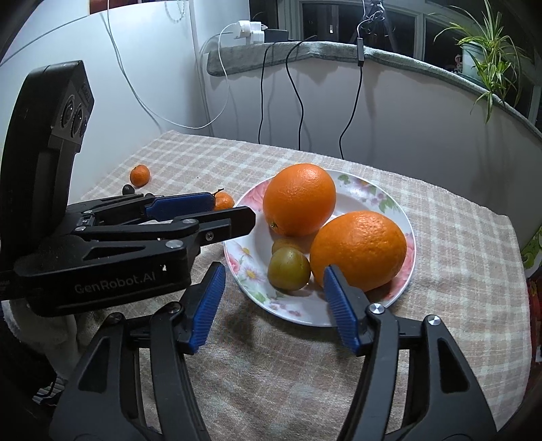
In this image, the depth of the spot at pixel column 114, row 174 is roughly 13.8 inches.
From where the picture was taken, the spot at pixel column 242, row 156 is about 13.4 inches away.
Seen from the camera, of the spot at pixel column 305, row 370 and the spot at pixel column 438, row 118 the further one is the spot at pixel column 438, row 118.
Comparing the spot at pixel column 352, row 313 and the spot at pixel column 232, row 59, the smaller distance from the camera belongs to the spot at pixel column 352, row 313.
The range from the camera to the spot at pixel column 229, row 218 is 4.8 inches.
